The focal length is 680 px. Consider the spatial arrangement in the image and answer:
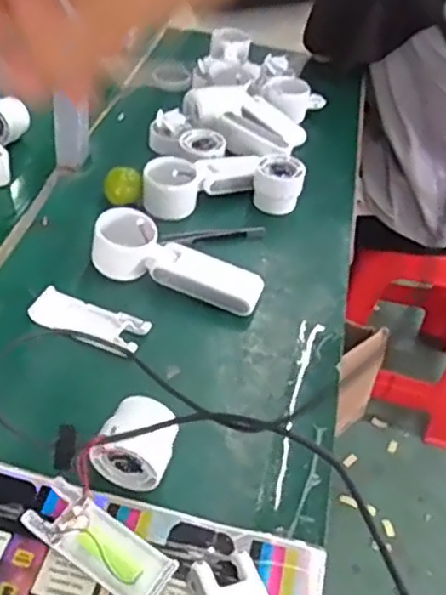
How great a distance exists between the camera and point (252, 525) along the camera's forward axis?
48.5 centimetres

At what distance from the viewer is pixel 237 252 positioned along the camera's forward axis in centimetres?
72.2

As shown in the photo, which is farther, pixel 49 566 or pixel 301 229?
pixel 301 229

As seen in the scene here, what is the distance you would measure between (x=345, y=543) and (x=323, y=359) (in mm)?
839

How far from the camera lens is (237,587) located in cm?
43.9

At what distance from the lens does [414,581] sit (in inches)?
48.57

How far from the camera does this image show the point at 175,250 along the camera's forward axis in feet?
2.18

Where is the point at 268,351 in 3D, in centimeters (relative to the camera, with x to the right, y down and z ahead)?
(4.1, 4.8, 61.4)

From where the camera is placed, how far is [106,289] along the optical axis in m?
0.65

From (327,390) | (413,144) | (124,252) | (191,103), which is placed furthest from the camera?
(413,144)

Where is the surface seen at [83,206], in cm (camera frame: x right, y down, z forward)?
(-15.6, -10.1, 75.9)

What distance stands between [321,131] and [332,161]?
0.07 m

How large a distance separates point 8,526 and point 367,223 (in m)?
0.90

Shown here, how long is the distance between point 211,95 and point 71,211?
304 mm

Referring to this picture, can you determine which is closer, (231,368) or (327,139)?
(231,368)

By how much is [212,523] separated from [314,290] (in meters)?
0.28

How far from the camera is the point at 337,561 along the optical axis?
1.31 m

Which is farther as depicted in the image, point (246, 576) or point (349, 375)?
point (349, 375)

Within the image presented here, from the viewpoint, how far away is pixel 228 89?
94.4cm

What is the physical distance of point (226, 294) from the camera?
637 mm

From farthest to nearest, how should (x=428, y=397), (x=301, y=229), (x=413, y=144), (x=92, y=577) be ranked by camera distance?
(x=428, y=397)
(x=413, y=144)
(x=301, y=229)
(x=92, y=577)

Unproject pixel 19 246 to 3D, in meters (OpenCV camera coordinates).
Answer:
(-0.208, -0.052, 0.687)

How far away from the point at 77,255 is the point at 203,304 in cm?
13.7
